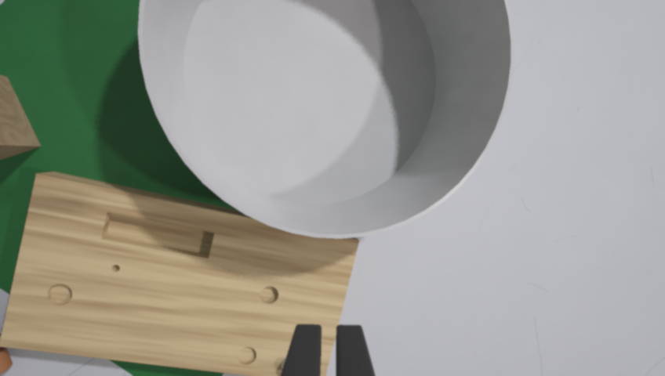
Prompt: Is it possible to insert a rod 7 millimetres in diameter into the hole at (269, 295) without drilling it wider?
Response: Yes.

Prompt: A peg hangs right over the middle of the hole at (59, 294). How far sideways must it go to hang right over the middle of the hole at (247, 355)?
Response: Around 120 millimetres.

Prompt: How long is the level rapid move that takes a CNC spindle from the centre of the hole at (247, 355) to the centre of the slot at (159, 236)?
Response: Around 99 millimetres.

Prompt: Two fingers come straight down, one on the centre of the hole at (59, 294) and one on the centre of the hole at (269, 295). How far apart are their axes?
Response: Around 125 millimetres.

